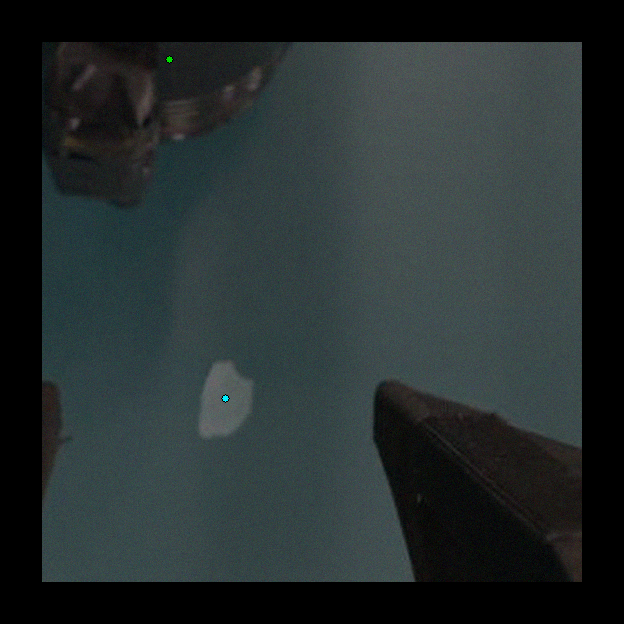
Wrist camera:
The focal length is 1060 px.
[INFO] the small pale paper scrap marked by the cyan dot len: 2 cm
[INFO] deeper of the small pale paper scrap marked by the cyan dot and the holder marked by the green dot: The small pale paper scrap
